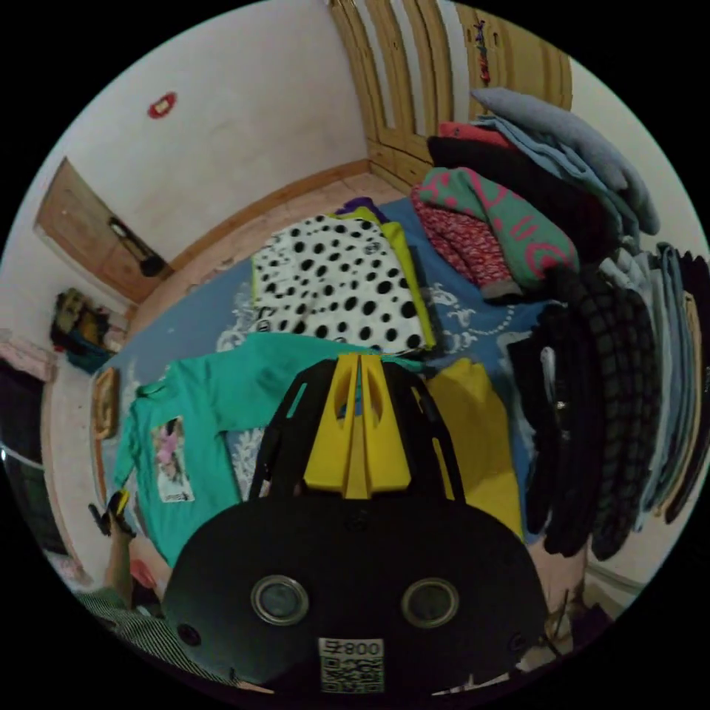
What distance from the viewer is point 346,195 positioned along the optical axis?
1.349 m

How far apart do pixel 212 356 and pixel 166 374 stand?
203mm

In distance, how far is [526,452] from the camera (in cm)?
26.2

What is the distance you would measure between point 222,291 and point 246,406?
0.382m

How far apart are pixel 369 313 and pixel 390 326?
1.46 inches

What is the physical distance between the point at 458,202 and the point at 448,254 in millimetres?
122

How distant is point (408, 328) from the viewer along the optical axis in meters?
0.256

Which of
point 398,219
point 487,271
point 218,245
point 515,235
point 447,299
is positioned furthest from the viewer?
point 218,245

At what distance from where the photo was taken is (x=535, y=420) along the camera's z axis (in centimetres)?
23.6

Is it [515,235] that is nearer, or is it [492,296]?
[515,235]

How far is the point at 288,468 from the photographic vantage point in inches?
2.40

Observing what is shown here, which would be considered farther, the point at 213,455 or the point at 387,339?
the point at 213,455

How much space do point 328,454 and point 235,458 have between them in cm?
42.9

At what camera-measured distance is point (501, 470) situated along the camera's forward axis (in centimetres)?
22.0

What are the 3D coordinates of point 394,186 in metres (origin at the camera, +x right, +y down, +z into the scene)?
(0.331, -1.375, 1.273)

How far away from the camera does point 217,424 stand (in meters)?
0.395

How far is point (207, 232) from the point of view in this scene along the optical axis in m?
1.448

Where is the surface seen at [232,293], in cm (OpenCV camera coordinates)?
(-34.9, -19.4, 52.6)

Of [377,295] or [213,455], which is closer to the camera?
[377,295]

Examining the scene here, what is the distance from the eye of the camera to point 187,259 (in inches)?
60.82

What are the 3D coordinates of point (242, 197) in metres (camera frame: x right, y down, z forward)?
(-0.958, -1.422, 1.325)

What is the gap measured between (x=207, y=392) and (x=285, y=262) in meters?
0.361

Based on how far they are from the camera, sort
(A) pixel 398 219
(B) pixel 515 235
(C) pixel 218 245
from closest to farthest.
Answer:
(B) pixel 515 235 → (A) pixel 398 219 → (C) pixel 218 245
